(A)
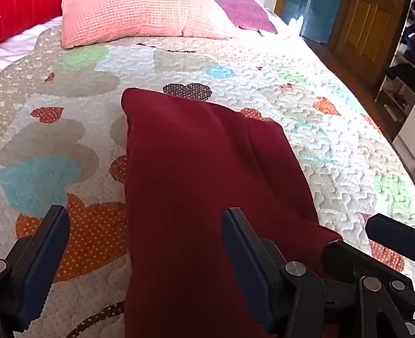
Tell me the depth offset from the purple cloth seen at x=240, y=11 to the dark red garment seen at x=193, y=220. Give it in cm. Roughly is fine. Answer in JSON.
{"estimate_cm": -61}
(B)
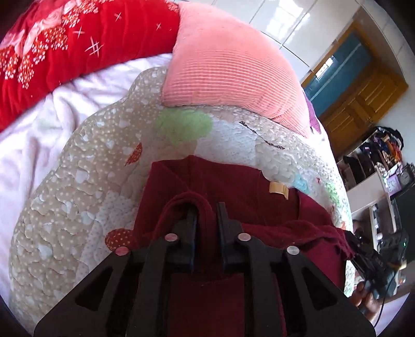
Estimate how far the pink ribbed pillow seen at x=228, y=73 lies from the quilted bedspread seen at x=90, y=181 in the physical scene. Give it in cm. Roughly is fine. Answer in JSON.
{"estimate_cm": 25}
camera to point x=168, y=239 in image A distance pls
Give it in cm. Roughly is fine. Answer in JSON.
{"estimate_cm": 18}
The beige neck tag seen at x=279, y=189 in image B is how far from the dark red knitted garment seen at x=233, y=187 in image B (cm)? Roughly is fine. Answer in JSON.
{"estimate_cm": 9}
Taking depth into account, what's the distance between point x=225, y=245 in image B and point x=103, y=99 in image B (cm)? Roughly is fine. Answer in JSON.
{"estimate_cm": 27}
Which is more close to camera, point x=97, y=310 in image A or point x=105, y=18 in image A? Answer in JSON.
{"estimate": "point x=97, y=310 in image A"}
